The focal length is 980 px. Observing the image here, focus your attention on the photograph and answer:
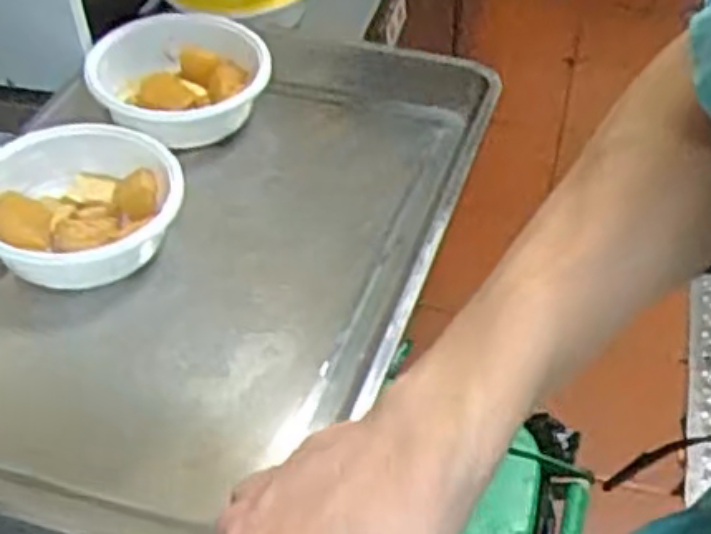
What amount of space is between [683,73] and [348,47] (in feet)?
2.134

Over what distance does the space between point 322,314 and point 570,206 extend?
1.406ft

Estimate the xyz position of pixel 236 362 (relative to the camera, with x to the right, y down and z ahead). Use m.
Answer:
(-0.093, 0.074, 0.764)

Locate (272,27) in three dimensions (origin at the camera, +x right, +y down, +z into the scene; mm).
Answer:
(-86, -250, 1025)

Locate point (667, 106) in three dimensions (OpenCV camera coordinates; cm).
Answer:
(12.8, -6.6, 39.9)

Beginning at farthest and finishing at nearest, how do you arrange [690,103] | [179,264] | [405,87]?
[405,87] → [179,264] → [690,103]

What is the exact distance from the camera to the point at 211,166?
937 mm

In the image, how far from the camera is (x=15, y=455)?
68.3 cm

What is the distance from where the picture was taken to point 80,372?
746 mm

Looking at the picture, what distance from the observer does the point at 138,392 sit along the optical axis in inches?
29.11

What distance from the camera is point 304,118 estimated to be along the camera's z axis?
1003 millimetres

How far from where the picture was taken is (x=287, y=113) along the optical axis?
1.007 m

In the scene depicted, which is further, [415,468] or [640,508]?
[640,508]

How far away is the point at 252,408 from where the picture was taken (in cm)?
72.8

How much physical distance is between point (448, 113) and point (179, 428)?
0.452 m

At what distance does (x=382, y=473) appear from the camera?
13.86 inches

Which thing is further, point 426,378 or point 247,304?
point 247,304

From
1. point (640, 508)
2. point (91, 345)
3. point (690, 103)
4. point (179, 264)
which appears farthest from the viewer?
point (640, 508)

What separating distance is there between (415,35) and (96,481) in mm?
1423

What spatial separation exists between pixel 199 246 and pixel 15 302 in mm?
159

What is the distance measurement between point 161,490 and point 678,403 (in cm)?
124.7

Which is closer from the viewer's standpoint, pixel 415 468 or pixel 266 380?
pixel 415 468

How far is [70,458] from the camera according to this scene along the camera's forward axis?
68.6cm
